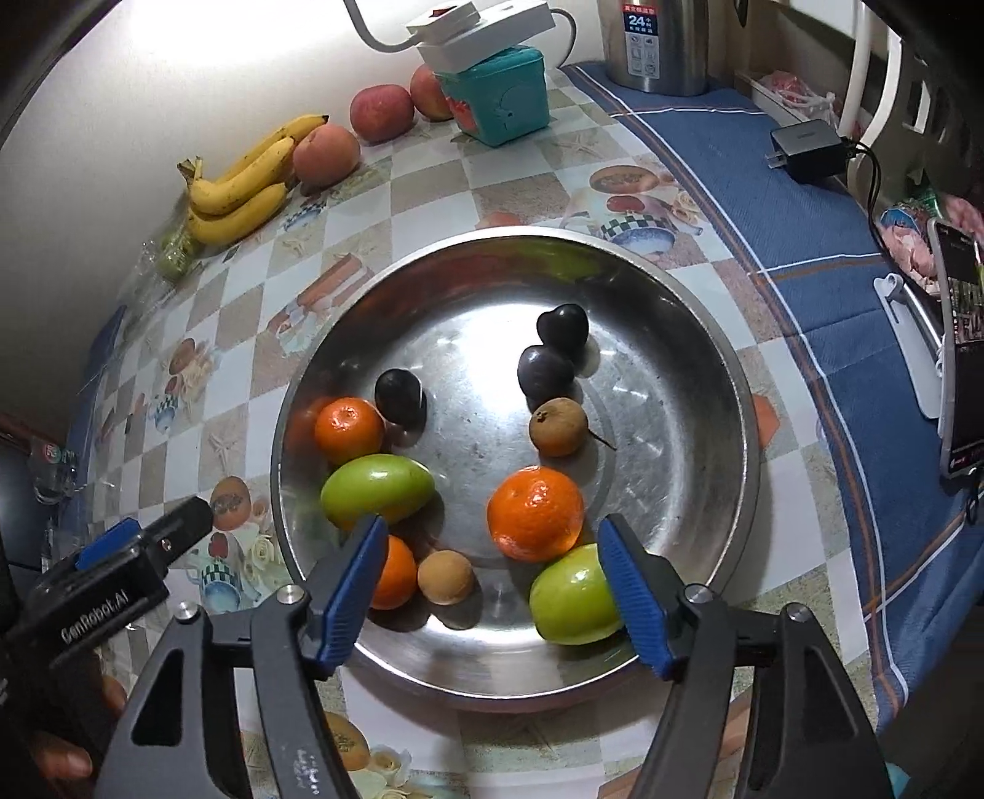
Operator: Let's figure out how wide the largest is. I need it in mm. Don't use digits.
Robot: thirty-nine millimetres
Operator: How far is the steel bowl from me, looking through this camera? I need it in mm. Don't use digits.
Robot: one hundred thirty-nine millimetres
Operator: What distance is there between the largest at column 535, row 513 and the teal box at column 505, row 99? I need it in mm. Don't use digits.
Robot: three hundred thirteen millimetres
